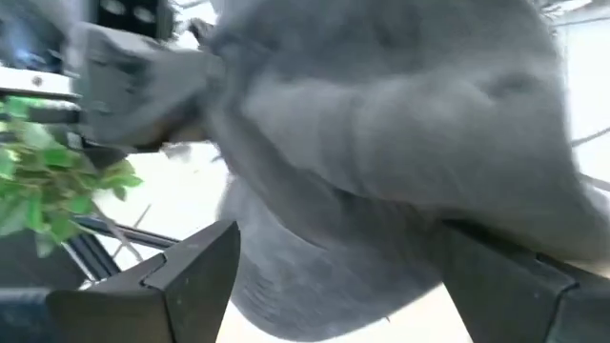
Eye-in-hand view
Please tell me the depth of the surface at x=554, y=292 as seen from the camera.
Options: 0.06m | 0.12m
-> 0.06m
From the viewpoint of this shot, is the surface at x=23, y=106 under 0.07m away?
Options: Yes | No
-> No
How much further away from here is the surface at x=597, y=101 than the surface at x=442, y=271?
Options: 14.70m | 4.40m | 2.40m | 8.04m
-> 2.40m
